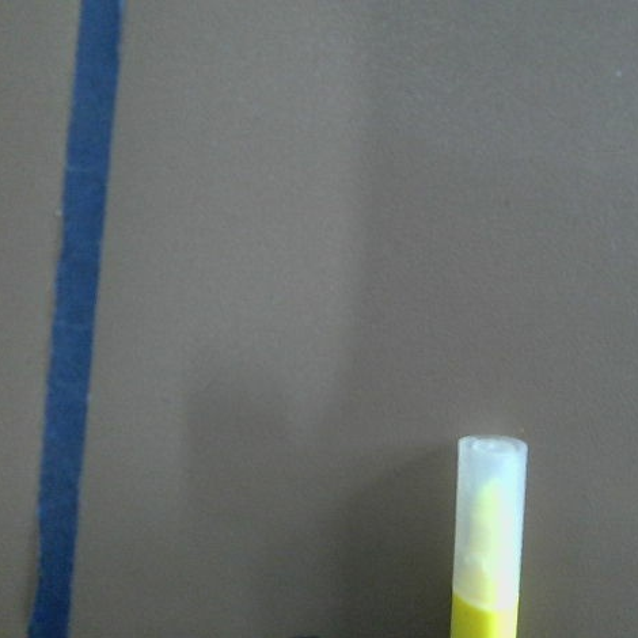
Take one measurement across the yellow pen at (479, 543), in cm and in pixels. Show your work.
Real size ≈ 1.5 cm
Edges: (455, 542), (521, 546)
Size in pixels = √((521 − 455)² + (546 − 542)²) = 66 px
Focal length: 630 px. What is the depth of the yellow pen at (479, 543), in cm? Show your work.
Depth = focal length × real size ÷ size in pixels = 630 × 1.5 ÷ 66 = 14.3 cm
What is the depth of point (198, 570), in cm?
15.4
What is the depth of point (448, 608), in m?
0.155
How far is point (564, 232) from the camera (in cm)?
14.7
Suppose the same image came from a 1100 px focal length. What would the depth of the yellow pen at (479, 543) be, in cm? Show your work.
Depth = focal length × real size ÷ size in pixels = 1100 × 1.5 ÷ 66 = 25.0 cm
